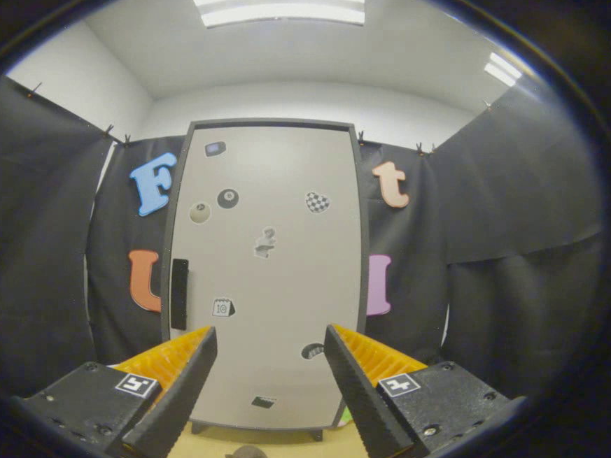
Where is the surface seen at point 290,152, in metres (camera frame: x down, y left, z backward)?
(-0.180, 0.026, -0.448)

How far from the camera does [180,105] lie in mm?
1406

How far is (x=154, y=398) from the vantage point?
0.153 ft

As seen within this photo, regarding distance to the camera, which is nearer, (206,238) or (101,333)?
(206,238)

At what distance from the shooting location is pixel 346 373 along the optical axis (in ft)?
0.320

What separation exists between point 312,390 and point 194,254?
1.258 feet

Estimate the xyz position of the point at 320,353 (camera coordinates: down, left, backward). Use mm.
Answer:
(257, -37, -362)

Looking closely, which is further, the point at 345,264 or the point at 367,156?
the point at 367,156

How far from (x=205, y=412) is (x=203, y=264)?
39.0 cm

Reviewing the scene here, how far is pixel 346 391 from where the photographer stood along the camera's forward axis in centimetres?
9.0

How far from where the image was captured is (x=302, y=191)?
42.9 cm

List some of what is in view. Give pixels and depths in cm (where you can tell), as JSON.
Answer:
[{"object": "black cloth wall", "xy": [22, 251]}, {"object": "yellow floor", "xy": [204, 454]}, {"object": "dark handle", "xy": [180, 294], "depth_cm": 33.4}, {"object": "cabinet", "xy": [267, 279], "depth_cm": 38.1}]

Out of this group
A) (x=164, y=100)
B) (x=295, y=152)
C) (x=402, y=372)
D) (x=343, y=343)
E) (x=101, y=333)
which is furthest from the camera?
(x=164, y=100)

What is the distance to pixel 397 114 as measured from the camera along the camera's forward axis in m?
1.423

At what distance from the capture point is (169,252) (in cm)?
36.4

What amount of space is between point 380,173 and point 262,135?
0.779 meters

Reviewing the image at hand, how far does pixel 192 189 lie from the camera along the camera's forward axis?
402 millimetres

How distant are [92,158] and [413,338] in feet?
6.421
